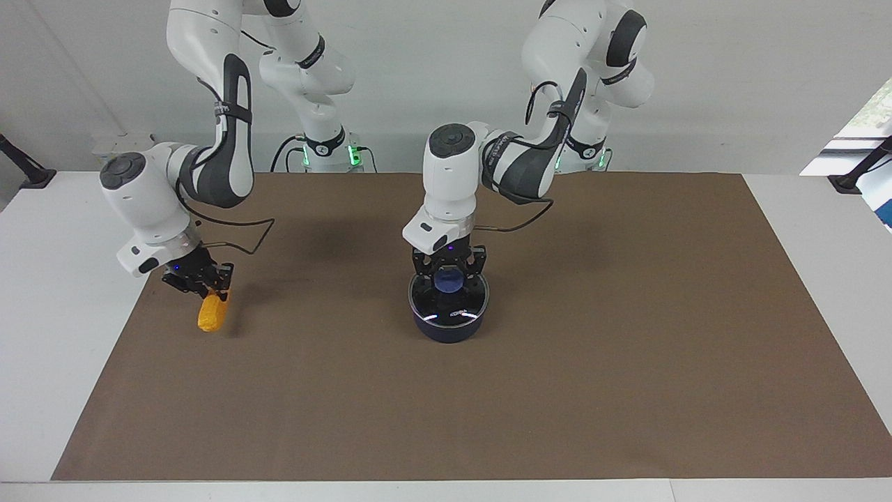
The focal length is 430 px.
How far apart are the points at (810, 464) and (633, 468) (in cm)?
34.2
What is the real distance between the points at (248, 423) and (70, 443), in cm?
32.3
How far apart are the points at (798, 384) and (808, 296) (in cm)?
24.6
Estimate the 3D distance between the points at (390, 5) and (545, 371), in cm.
130.6
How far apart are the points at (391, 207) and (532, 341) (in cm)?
51.8
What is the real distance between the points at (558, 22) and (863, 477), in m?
0.997
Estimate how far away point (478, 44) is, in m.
1.596
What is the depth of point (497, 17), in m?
1.506
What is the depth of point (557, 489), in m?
0.771
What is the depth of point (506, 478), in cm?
77.9
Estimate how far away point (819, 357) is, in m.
0.927
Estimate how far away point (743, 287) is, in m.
1.024
